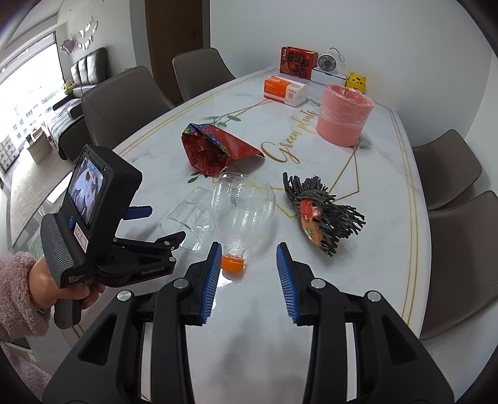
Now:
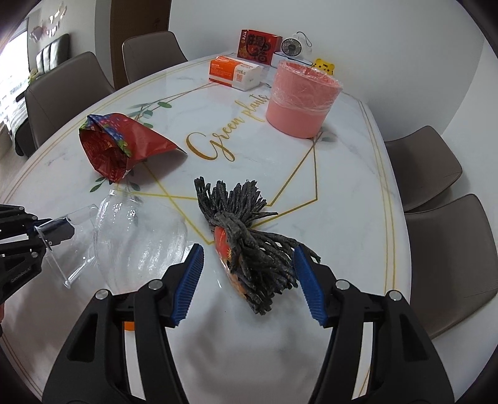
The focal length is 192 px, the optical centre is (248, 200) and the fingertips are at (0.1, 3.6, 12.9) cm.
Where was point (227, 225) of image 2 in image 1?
[313, 196]
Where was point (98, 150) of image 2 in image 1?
[195, 151]
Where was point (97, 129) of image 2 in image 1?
[199, 134]
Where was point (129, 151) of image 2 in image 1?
[229, 153]
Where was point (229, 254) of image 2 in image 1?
[314, 213]
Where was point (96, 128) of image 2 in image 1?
[198, 134]
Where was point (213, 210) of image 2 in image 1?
[295, 193]
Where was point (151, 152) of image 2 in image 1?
[242, 155]
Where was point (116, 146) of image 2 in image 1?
[214, 148]
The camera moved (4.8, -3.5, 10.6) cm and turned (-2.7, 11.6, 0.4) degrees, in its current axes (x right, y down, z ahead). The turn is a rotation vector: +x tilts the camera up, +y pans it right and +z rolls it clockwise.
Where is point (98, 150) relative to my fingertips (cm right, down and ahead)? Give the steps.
In image 1: (195, 151)
Lens distortion: too large to triangulate
Depth ≈ 20.5 cm
Right of the camera ≈ -21.6 cm
Down from the camera ≈ -7.2 cm
Offset = (right, down, depth) - fingertips = (-21.6, -7.2, 20.5) - (0.1, 3.6, 12.9) = (-21.7, -10.8, 7.6) cm
Between the fingers? no
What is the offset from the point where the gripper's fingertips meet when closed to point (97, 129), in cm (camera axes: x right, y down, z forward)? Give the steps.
In image 1: (199, 134)
Lens distortion: too large to triangulate
Depth ≈ 17.7 cm
Right of the camera ≈ -19.5 cm
Down from the camera ≈ -9.2 cm
Offset = (right, down, depth) - fingertips = (-19.5, -9.2, 17.7) - (0.1, 3.6, 12.9) = (-19.6, -12.8, 4.8) cm
Between the fingers? no
